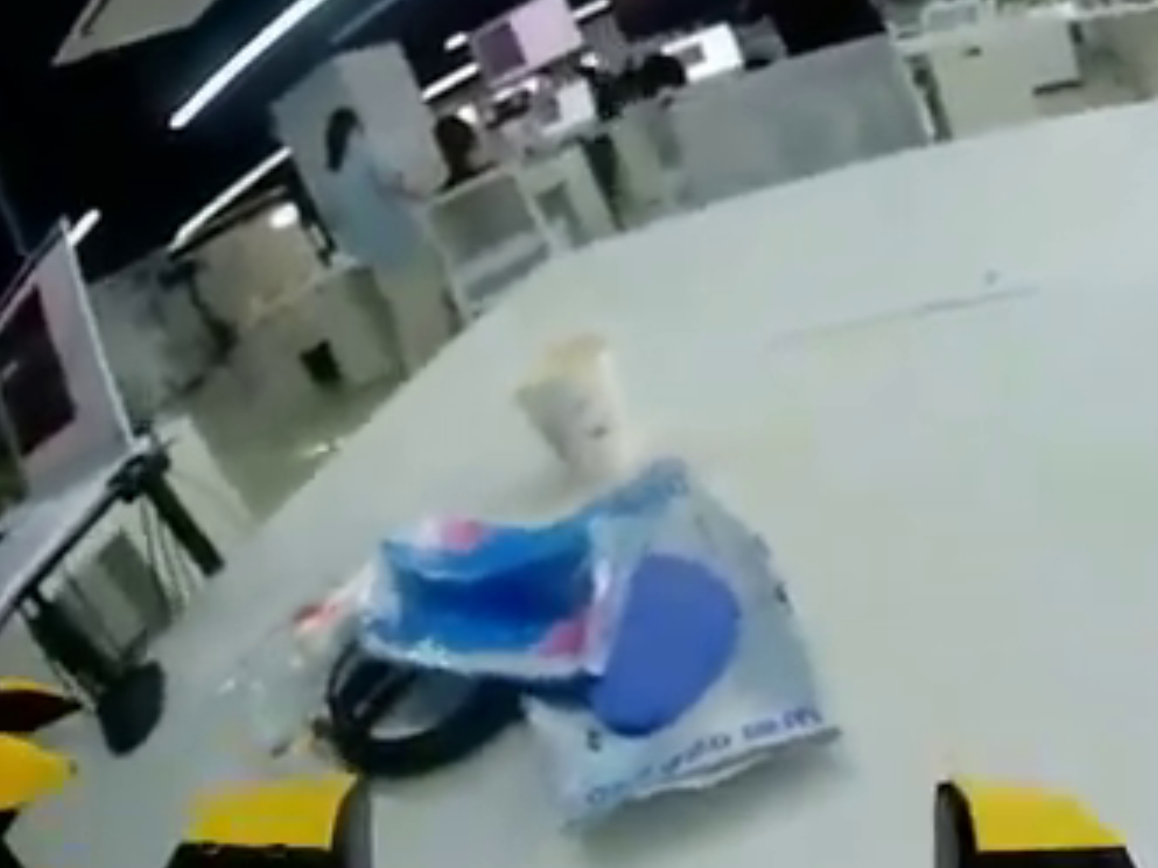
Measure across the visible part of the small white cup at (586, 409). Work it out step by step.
Physical size ≈ 6.0 cm
Edges: (529, 423), (621, 402)
Apparent size = sqrt((621 - 529)^2 + (423 - 402)^2) = 94 px
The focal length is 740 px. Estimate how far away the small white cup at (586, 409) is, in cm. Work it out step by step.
Depth = focal length * physical size / apparent size = 740 * 6.0 / 94 = 47.2 cm
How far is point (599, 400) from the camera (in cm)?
46.2
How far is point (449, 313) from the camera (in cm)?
376.0
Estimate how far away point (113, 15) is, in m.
2.229
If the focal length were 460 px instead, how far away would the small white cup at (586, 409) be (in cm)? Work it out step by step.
Depth = focal length * physical size / apparent size = 460 * 6.0 / 94 = 29.4 cm
